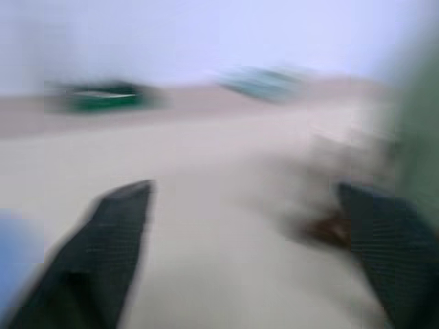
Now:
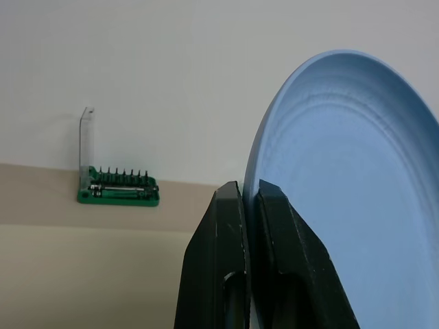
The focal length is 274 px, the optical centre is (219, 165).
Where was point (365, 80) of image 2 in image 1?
out of view
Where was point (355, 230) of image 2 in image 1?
out of view
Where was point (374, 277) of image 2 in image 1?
out of view
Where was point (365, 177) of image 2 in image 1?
out of view
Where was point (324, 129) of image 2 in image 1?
out of view
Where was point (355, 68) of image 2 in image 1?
out of view
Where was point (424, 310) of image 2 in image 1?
out of view
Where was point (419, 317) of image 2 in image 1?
out of view
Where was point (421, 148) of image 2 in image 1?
out of view
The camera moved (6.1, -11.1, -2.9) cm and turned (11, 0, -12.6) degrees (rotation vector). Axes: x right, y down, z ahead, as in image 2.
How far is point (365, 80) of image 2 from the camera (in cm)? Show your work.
Match in image 1: out of view, so can't triangulate
Depth by eye ≈ 16.2 cm
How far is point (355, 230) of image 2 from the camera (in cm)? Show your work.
Match in image 1: out of view, so can't triangulate
Depth by eye ≈ 14.5 cm
